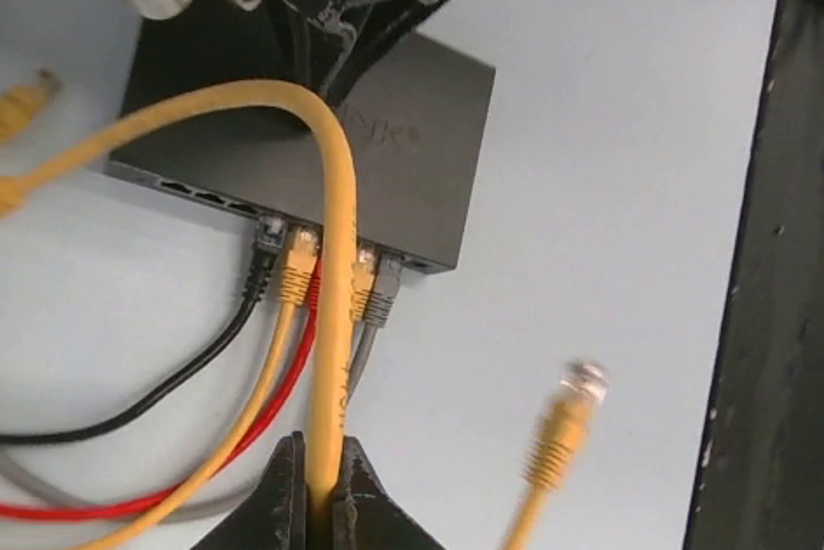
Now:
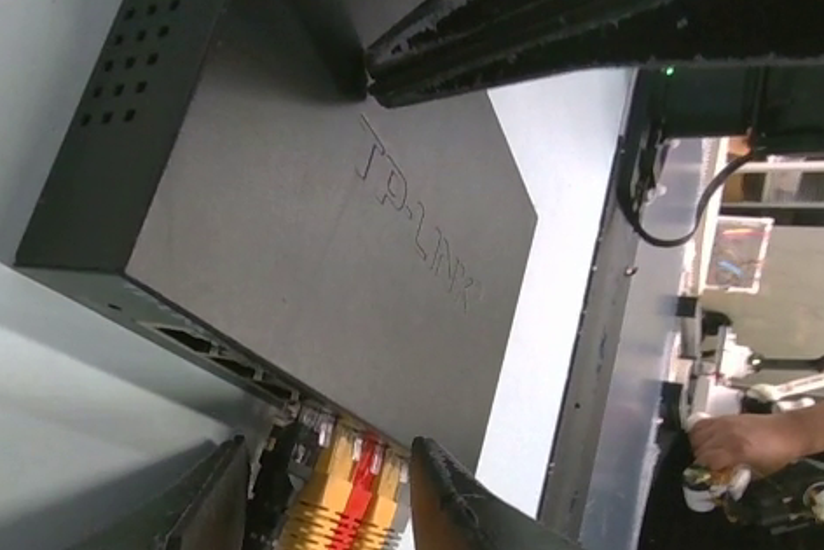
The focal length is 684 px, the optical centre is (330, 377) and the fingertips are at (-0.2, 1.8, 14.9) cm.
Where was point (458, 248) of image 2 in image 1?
[373, 110]
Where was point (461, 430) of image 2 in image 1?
[424, 228]
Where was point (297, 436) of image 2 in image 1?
[261, 230]
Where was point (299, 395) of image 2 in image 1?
[260, 210]
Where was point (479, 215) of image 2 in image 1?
[400, 91]
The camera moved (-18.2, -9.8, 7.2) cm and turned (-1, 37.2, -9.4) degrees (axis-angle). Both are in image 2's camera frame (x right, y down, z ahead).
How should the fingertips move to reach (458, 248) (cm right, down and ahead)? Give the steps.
In image 1: (373, 110)
Lens distortion: small
Corrected for the turn = (373, 110) rotated by (1, -37.2, 9.4) degrees = (-65, 19)
Shift in x = -65 - 458 = -523 px
Pixels from centre = -65 - 330 = -395 px
Depth = (focal length · move right - pixels from centre · move ahead) / shift = (684 · (-18.2) - (-395) · 7.2) / (-523) = (-12448.8 - (-2844)) / (-523) = -9604.8 / (-523) = 18.4 cm
Right of the camera = (x - centre x) · depth / focal length = (458 - 330) · 18.4 / 684 = 3.4 cm
Down from the camera = (y - centre y) · depth / focal length = (248 - 377) · 18.4 / 684 = -3.5 cm
Offset = (right, down, depth) - fingertips = (3.4, -3.5, 18.4) - (-0.2, 1.8, 14.9) = (3.6, -5.3, 3.5) cm
Between the fingers? no
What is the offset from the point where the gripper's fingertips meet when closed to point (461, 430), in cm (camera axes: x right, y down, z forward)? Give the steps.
In image 1: (424, 228)
Lens distortion: small
Corrected for the turn = (424, 228) rotated by (1, -37.2, 9.4) degrees = (-23, 175)
Shift in x = -23 - 461 = -484 px
Pixels from centre = -23 - 330 = -353 px
Depth = (focal length · move right - pixels from centre · move ahead) / shift = (684 · (-18.2) - (-353) · 7.2) / (-484) = (-12448.8 - (-2541.6)) / (-484) = -9907.2 / (-484) = 20.5 cm
Right of the camera = (x - centre x) · depth / focal length = (461 - 330) · 20.5 / 684 = 3.9 cm
Down from the camera = (y - centre y) · depth / focal length = (430 - 377) · 20.5 / 684 = 1.6 cm
Offset = (right, down, depth) - fingertips = (3.9, 1.6, 20.5) - (-0.2, 1.8, 14.9) = (4.1, -0.2, 5.6) cm
Between the fingers? no
